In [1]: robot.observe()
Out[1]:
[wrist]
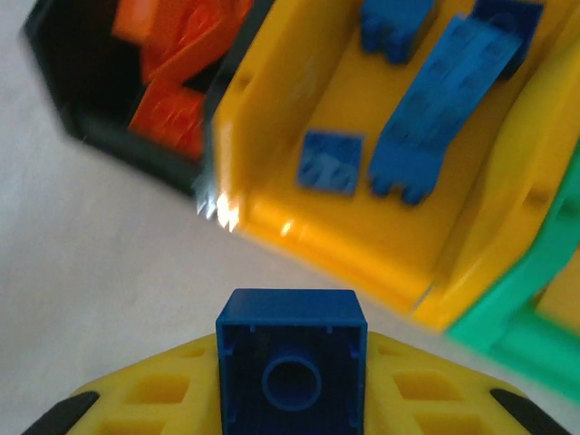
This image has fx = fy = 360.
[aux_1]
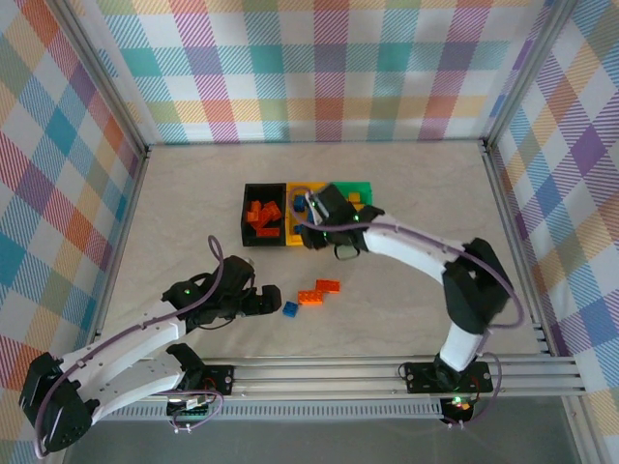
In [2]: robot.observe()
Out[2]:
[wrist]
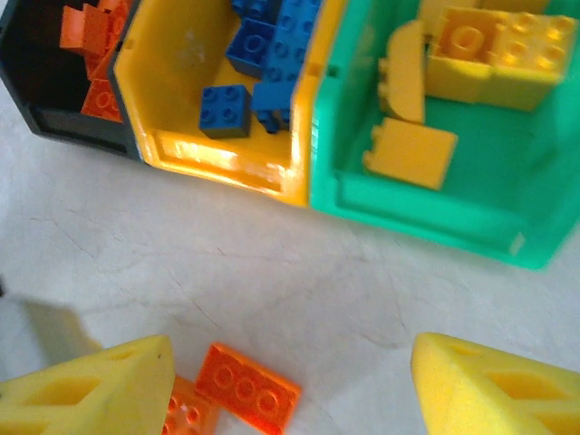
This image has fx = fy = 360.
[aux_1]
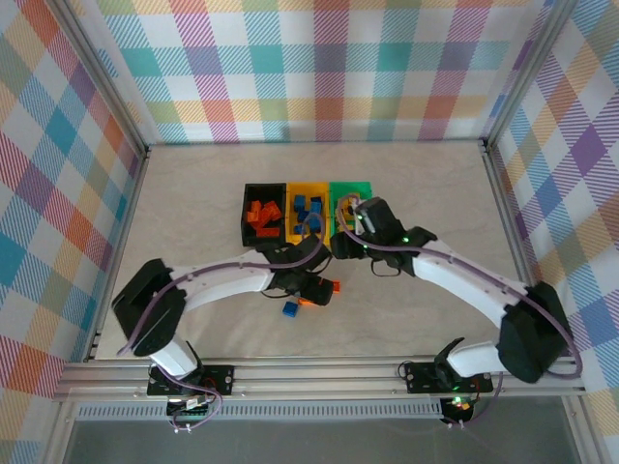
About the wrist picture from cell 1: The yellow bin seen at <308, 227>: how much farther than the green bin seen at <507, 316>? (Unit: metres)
0.028 m.
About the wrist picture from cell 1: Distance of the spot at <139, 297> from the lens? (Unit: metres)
0.229 m.
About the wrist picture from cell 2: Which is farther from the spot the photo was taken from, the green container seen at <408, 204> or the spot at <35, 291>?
The spot at <35, 291>.
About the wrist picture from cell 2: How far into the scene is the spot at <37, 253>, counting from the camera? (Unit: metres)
0.302 m.
